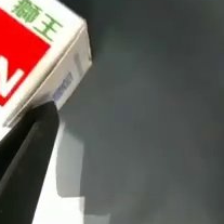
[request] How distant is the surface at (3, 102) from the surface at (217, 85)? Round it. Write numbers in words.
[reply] eleven centimetres
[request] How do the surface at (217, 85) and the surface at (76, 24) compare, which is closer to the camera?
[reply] the surface at (76, 24)
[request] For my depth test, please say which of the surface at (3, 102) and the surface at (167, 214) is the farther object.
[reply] the surface at (167, 214)
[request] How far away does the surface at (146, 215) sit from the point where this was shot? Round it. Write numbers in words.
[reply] eighteen centimetres
